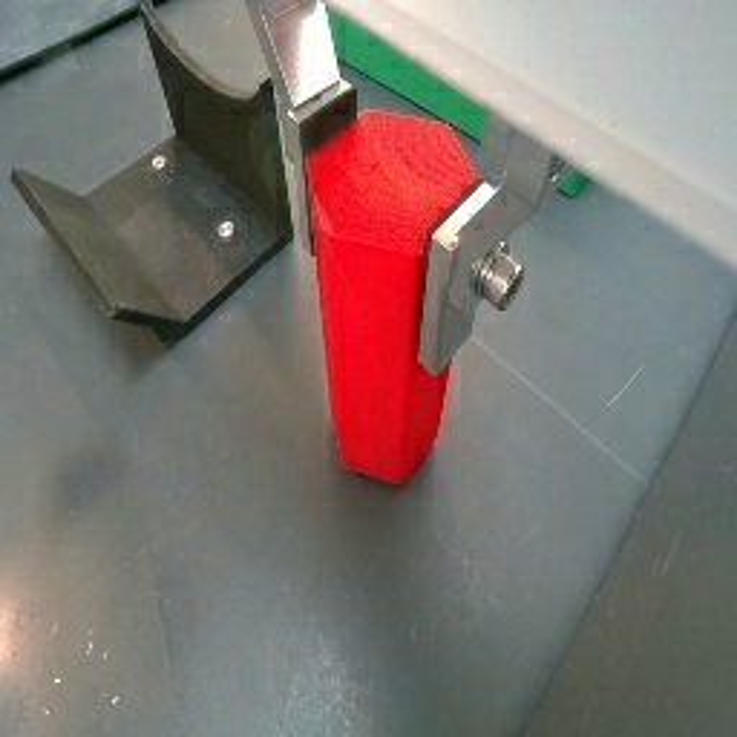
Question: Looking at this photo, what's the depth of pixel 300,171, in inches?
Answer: approx. 5.5 in

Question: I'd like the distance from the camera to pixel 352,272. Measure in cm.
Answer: approx. 12.6 cm

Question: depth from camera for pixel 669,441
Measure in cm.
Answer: approx. 20.5 cm

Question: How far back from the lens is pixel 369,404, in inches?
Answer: approx. 6.4 in

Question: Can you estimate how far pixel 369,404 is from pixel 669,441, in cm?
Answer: approx. 14.6 cm

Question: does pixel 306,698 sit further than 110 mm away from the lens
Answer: yes

